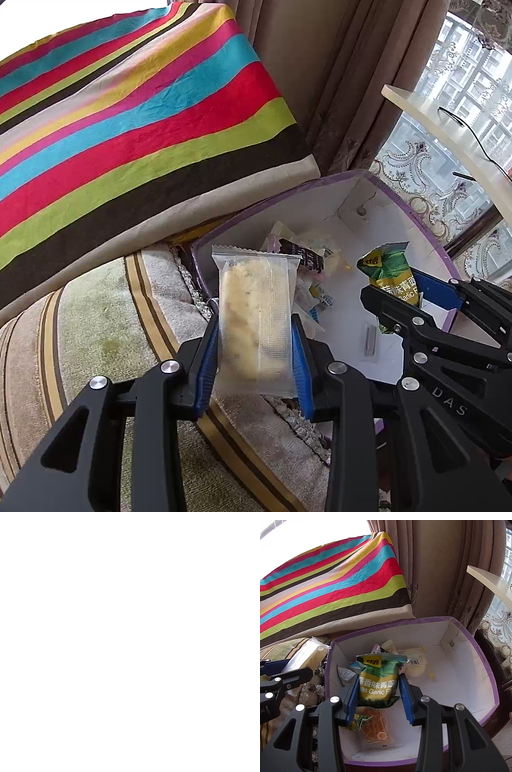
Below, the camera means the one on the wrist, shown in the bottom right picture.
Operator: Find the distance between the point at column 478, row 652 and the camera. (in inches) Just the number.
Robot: 8.3
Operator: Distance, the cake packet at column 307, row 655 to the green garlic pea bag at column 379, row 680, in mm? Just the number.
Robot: 92
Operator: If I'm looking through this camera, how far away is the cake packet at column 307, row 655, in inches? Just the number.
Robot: 4.8
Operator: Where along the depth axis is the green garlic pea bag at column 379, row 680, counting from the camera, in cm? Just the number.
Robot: 10.9
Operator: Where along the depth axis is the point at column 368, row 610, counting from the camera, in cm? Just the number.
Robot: 24.9
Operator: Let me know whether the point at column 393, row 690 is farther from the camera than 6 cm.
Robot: yes
